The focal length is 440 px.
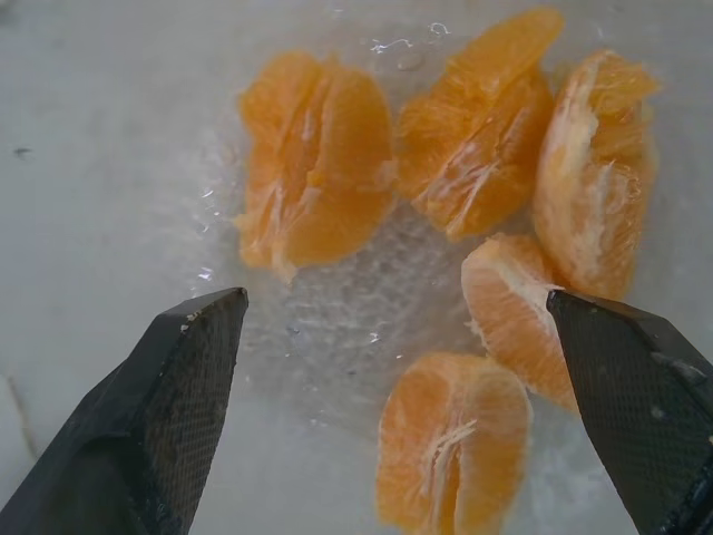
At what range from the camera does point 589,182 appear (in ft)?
0.33

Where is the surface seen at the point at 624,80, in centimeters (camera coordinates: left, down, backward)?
(-6.2, -4.3, -10.0)

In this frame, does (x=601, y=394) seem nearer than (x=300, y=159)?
Yes

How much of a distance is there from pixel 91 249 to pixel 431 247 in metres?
0.12

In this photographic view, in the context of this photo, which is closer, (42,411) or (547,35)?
(547,35)

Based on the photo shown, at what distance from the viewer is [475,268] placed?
117 millimetres

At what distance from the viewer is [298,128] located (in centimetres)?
11.4

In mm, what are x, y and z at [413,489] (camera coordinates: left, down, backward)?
(-17, 61, -119)

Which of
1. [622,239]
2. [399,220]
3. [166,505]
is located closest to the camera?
[166,505]

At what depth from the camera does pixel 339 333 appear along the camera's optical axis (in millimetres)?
146

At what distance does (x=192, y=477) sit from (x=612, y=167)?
4.22 inches

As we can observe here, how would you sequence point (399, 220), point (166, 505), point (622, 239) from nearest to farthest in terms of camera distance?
point (166, 505) < point (622, 239) < point (399, 220)

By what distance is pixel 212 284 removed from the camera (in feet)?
0.48

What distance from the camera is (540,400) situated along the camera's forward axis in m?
0.14

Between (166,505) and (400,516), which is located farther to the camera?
(400,516)

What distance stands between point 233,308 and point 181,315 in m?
0.03

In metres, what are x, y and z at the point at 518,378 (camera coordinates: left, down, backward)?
(-0.045, 0.030, -0.119)

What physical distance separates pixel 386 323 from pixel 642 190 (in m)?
0.08

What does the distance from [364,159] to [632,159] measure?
6.6 centimetres

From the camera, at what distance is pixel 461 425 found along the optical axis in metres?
0.11

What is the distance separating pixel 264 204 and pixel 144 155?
2.13 inches

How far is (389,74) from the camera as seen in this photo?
0.438 feet

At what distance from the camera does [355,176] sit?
120 millimetres
